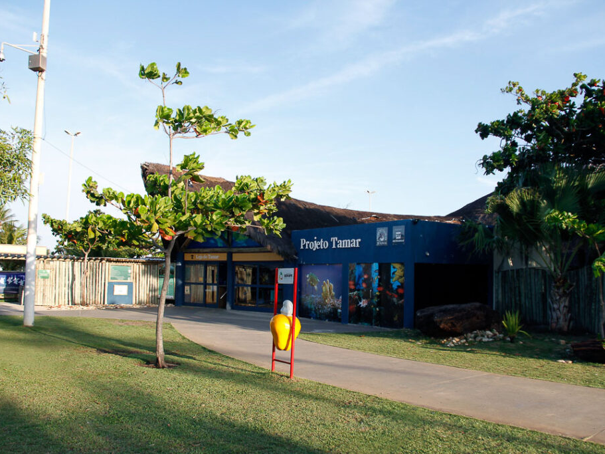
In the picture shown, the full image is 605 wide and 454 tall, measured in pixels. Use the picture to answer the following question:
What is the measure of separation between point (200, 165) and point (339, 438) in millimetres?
4995

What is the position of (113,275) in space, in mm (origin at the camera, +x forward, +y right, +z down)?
(25942, -9120, 2346)

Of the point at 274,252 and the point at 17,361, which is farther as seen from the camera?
the point at 274,252

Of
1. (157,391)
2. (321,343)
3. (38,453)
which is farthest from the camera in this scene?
(321,343)

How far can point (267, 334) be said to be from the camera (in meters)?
14.8

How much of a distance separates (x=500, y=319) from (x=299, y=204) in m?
13.8

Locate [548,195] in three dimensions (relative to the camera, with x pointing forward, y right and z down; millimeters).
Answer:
(12975, 5986, -774)

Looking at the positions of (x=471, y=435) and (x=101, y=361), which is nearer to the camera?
(x=471, y=435)

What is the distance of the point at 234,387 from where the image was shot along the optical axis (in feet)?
25.5

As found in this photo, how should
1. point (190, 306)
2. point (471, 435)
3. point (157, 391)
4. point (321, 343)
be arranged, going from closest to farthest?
1. point (471, 435)
2. point (157, 391)
3. point (321, 343)
4. point (190, 306)

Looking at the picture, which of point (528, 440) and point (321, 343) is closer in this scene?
point (528, 440)

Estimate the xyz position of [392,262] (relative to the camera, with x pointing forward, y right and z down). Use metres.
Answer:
(16.94, 2.86, 1.12)

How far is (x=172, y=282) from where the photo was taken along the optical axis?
29.9 m

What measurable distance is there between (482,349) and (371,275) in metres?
6.24

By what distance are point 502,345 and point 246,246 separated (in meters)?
13.2

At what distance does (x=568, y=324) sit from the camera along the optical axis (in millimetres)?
13502

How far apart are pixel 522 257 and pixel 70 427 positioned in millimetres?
14087

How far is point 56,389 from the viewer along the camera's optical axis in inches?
288

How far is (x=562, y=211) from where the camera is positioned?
11.0 meters

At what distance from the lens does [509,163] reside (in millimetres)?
16761

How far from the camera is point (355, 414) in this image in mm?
6364

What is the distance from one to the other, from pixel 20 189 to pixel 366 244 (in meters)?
11.1

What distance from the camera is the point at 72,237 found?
20267 mm
